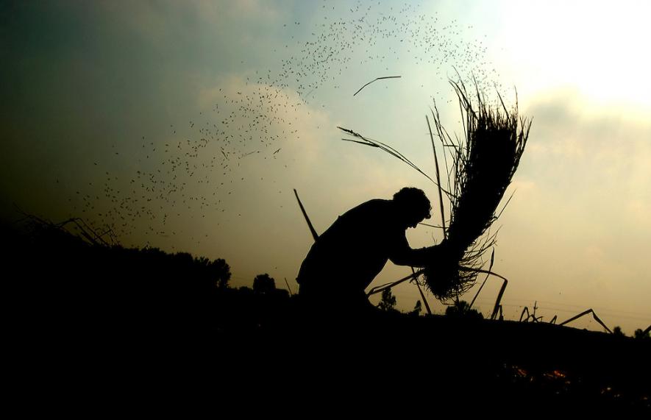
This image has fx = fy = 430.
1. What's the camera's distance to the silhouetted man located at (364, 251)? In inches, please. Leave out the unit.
107.1
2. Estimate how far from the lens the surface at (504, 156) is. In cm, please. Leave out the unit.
294.2
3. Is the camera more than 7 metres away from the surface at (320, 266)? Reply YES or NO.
NO
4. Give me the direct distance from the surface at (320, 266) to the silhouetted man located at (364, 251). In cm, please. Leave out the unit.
30.2
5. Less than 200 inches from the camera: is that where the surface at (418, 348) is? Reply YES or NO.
YES
